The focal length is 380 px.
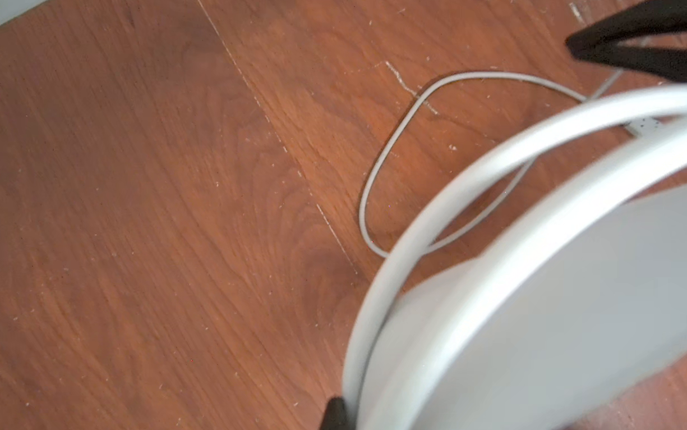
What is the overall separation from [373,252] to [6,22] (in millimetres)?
301

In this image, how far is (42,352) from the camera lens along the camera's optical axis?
254mm

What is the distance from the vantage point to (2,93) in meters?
0.26

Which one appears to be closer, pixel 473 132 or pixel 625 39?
pixel 625 39

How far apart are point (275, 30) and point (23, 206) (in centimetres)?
20.2

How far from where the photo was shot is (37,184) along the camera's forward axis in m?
0.26

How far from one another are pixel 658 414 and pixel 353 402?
0.984ft

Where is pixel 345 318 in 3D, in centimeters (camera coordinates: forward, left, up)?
(26.1, -0.2, -6.5)

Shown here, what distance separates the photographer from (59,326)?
25.6 centimetres

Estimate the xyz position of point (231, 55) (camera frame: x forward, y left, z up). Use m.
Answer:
(0.271, 0.080, 0.107)

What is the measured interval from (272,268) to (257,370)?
6.3 cm

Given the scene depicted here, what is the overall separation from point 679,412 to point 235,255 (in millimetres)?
330

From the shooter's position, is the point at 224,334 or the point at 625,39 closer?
the point at 625,39

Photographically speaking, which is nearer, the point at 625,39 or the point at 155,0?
the point at 625,39

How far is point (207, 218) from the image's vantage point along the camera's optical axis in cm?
26.3

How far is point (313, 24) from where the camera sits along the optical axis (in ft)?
0.90

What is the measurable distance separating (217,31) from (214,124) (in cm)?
6.4

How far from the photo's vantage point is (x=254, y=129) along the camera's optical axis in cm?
26.8

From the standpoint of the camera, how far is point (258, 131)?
268 mm

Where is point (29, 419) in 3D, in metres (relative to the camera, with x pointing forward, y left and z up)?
(0.252, 0.198, -0.120)

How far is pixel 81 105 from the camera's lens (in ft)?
0.87
